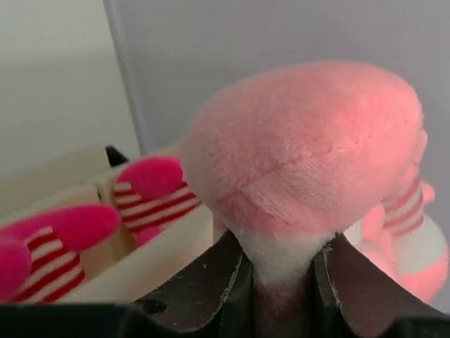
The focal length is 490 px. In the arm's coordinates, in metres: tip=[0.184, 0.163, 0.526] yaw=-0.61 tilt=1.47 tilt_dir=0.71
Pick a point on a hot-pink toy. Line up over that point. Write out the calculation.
Hot-pink toy: at (26, 261)
Spot straight below the gripper: left of the picture
Error right in the picture: about 0.079 m
Error up in the picture: about 0.011 m
Picture right, in the arm's axes = (cos(yaw), sin(yaw)) = (cos(-0.61), sin(-0.61)) = (0.820, -0.573)
Picture up, in the arm's axes = (-sin(yaw), cos(yaw)) = (0.573, 0.820)
Move = error right * picture right + error up * picture up = 0.079 * (0.820, -0.573) + 0.011 * (0.573, 0.820) = (0.071, -0.036) m
Goal = tip + move = (0.184, 0.163) + (0.071, -0.036) = (0.255, 0.127) m
Length of the move = sqrt(0.071^2 + (-0.036)^2) = 0.080 m
Lined up before the move (within 0.02 m)? 0.080 >= 0.02, so no
